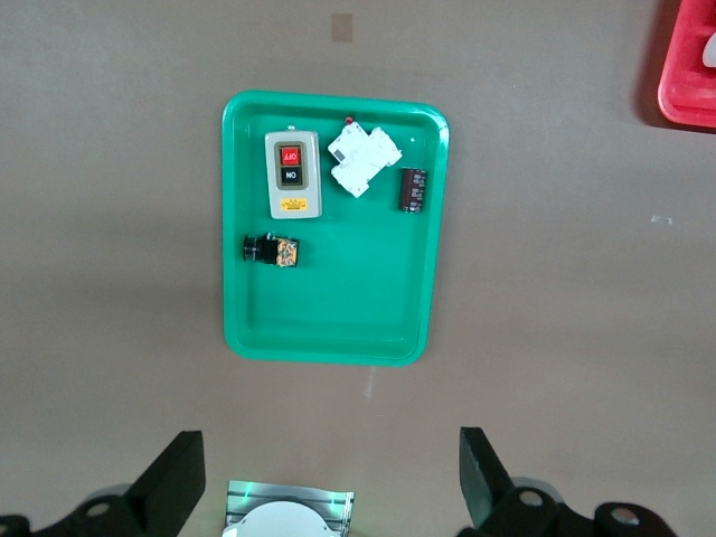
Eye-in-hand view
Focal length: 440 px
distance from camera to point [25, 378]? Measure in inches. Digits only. 23.5
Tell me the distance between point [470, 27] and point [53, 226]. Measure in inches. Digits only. 22.2
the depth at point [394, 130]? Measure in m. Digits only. 0.524
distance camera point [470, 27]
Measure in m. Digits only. 0.498
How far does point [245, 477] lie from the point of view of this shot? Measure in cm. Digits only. 65.3
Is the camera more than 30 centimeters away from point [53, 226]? yes
